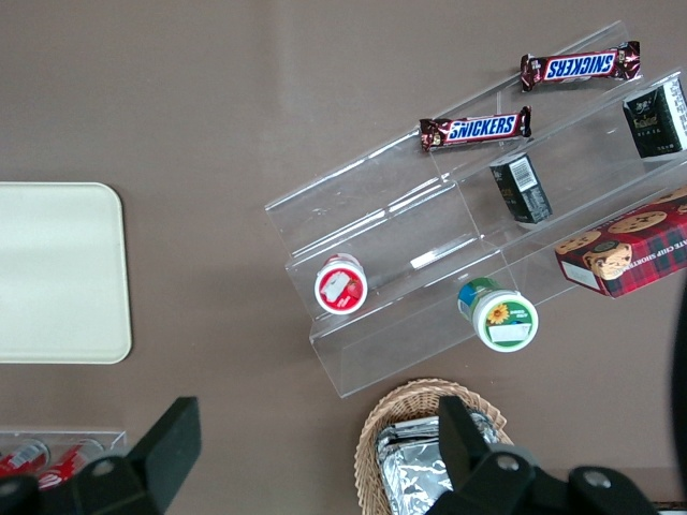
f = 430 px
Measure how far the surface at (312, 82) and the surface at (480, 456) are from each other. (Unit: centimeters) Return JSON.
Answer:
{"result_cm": 52.4}
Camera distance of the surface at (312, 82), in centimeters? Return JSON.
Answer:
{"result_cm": 54.7}
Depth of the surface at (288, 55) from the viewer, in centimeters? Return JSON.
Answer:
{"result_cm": 54.1}
